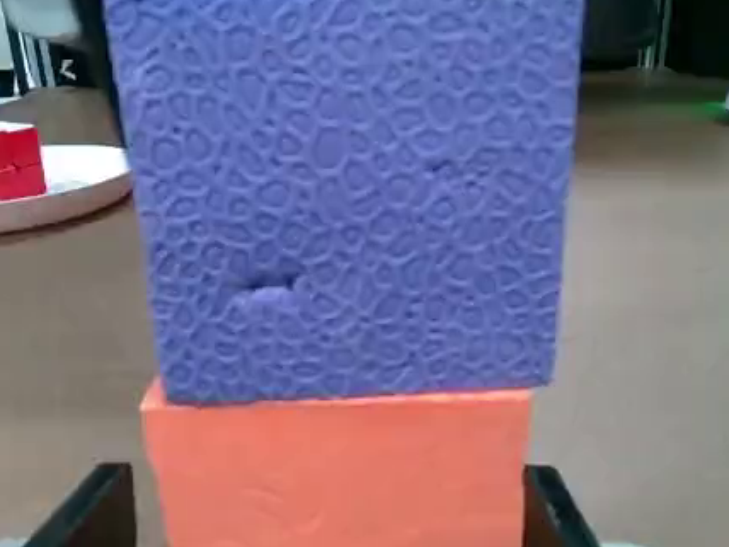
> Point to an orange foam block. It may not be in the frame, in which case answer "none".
(339, 523)
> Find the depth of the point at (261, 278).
~93 millimetres
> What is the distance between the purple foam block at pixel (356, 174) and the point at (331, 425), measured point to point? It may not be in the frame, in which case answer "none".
~39 millimetres
